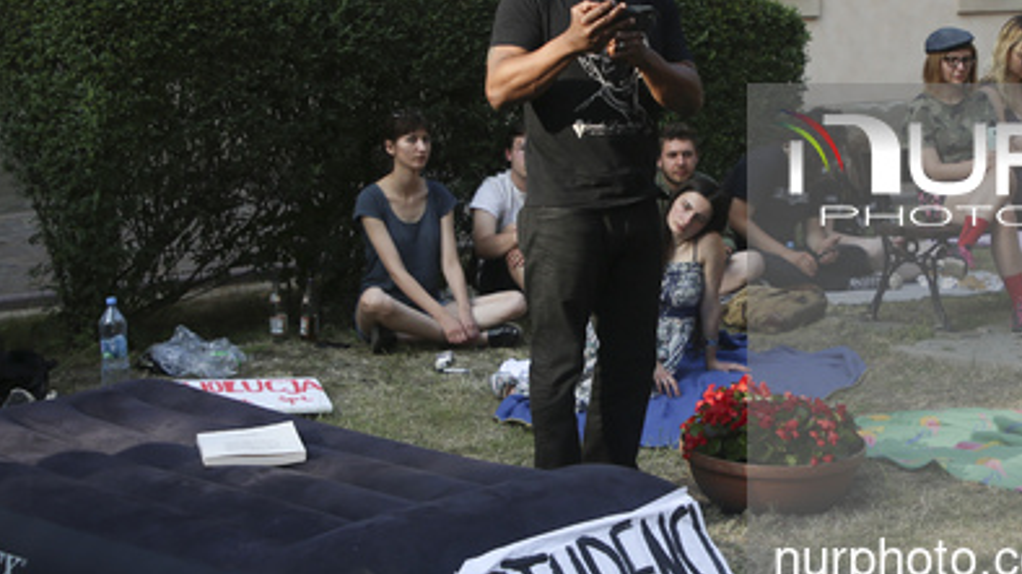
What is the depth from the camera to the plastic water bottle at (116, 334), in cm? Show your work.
Edges: (110, 296), (116, 381)
Actual size parallel to the image plane ≈ 35.6 cm
Apparent size = √((116 − 110)² + (381 − 296)²) = 85 px
Focal length ≈ 1730 px
Distance from the camera = focal length × actual size ÷ apparent size = 1730 × 35.6 ÷ 85 = 724.6 cm
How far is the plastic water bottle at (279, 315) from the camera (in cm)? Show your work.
Edges: (279, 281), (279, 342)
Actual size parallel to the image plane ≈ 28.8 cm
Apparent size = 342 − 281 = 61 px
Distance from the camera = focal length × actual size ÷ apparent size = 1730 × 28.8 ÷ 61 = 816.8 cm
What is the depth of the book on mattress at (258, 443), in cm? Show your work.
Edges: (199, 456), (303, 441)
Actual size parallel to the image plane ≈ 25.4 cm
Apparent size = √((303 − 199)² + (456 − 441)²) = 105 px
Distance from the camera = focal length × actual size ÷ apparent size = 1730 × 25.4 ÷ 105 = 418.5 cm
